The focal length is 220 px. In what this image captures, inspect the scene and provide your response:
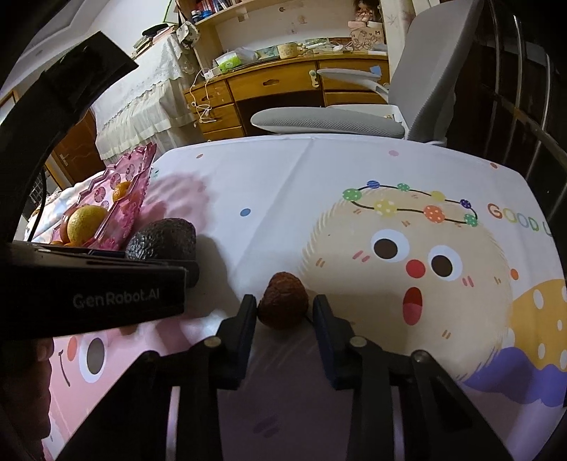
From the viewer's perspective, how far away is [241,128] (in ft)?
3.703

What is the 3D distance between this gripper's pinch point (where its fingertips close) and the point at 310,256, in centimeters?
4.2

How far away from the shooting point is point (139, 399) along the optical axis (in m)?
0.044

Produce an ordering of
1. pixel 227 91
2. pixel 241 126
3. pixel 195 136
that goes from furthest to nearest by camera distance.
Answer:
pixel 195 136 > pixel 241 126 > pixel 227 91

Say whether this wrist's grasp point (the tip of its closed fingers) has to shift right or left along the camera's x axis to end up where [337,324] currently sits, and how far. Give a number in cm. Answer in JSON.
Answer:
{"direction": "right", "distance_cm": 2.3}

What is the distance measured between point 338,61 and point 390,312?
3.283 feet

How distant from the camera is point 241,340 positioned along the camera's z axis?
8.2 cm

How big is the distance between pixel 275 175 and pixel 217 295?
0.141 metres

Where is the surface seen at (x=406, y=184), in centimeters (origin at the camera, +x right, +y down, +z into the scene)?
(11.7, -5.7, 17.8)

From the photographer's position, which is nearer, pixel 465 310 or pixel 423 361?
pixel 423 361

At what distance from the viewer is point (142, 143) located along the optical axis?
1.285 meters

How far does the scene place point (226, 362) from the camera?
0.071 m

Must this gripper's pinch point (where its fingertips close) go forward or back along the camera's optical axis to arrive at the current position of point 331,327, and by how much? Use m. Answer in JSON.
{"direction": "back", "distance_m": 0.039}

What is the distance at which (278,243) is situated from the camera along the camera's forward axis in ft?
0.554

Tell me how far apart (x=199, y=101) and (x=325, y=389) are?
140.7 centimetres

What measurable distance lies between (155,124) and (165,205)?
1.369 metres

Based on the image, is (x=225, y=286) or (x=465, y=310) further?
(x=225, y=286)

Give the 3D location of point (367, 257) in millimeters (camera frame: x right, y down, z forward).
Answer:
(58, 10, 143)

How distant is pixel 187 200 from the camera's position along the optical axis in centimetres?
24.3

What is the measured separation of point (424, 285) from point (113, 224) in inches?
10.00

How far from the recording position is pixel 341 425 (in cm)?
8.3

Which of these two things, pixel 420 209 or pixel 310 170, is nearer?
pixel 420 209

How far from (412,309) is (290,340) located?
0.078 m

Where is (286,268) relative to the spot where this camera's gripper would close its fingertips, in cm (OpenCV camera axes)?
(0.0, -2.0, 2.4)

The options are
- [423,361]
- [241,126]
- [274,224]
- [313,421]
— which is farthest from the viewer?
[241,126]

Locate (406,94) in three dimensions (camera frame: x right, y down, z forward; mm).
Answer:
(302, -369, 376)

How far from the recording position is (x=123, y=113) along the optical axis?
1170 millimetres
